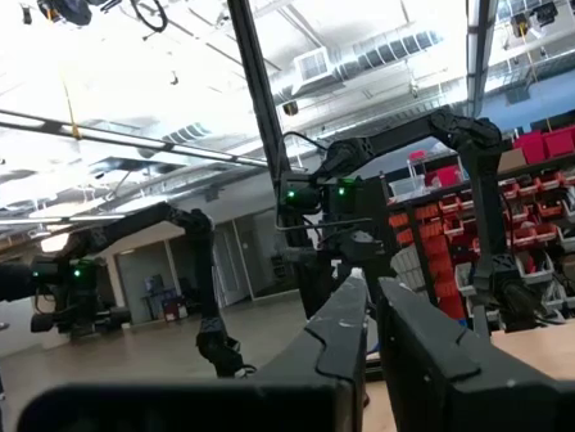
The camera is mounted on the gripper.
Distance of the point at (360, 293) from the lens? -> I'd say 0.09 meters.
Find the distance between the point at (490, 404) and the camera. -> I'd estimate 0.04 meters.
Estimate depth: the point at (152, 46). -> It's roughly 3.31 meters from the lens.
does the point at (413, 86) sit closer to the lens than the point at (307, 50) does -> No.
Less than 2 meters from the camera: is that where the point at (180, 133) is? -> No.
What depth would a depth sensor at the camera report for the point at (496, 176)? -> Close to 0.70 meters.
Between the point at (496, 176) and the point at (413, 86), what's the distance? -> About 4.28 meters.
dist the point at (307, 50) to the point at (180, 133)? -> Around 1.67 meters.
